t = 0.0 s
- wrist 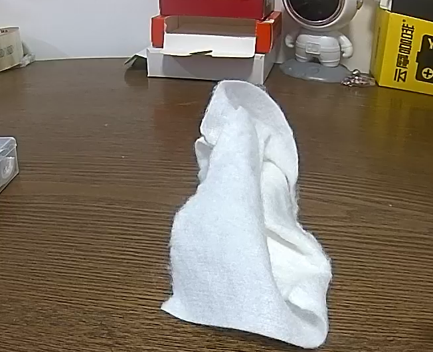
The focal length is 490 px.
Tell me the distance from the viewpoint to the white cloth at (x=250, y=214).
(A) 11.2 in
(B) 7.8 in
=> B
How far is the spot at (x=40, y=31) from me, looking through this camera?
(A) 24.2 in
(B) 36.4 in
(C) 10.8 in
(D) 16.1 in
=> A
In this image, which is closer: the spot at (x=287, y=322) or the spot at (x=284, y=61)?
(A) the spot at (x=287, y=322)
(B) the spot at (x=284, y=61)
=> A
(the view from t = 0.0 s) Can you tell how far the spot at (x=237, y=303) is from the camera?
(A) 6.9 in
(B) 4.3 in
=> A
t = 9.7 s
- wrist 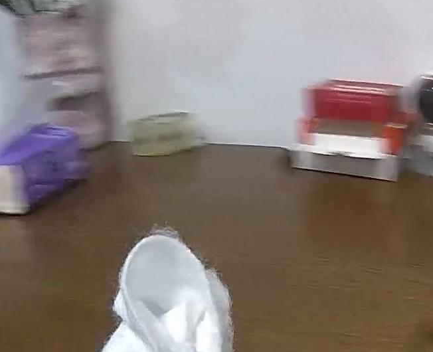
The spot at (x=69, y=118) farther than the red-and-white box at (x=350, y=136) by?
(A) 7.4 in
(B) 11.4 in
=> A
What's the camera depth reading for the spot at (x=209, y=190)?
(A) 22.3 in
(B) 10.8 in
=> A
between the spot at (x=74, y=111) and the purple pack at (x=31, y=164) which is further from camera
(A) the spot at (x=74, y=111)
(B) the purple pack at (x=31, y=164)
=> A
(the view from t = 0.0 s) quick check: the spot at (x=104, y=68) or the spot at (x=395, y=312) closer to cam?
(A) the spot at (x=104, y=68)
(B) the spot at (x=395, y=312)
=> B
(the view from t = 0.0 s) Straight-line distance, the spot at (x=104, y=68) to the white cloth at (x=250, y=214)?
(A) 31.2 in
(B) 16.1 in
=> B
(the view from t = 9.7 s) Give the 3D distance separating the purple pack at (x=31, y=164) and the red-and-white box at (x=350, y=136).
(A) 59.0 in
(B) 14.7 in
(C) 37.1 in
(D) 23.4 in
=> B
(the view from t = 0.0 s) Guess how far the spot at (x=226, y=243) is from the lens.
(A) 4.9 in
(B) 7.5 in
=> B
